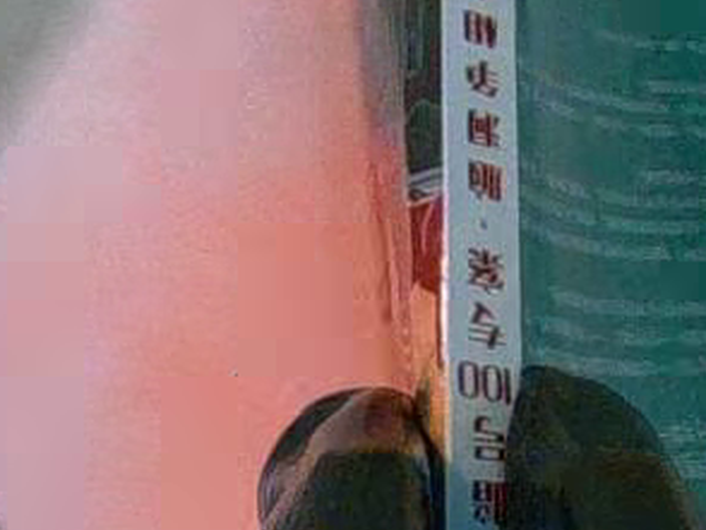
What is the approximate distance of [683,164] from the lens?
0.435 feet

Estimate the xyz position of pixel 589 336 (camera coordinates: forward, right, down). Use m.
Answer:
(0.115, 0.028, 0.009)

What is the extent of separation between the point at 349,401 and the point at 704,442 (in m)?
0.050

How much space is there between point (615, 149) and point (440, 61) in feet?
0.127

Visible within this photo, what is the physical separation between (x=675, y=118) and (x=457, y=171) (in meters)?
0.055

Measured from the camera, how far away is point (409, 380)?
0.093 metres

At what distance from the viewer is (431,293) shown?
9.2cm

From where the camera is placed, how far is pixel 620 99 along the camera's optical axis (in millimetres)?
133

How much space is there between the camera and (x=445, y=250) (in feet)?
0.304

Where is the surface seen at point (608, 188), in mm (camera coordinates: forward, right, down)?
(125, 33, -10)

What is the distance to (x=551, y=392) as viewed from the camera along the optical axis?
8.8 centimetres

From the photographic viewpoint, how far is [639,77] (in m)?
0.136

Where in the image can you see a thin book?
(680, 219)

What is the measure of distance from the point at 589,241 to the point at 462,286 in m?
0.034

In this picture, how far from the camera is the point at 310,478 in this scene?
0.075 metres
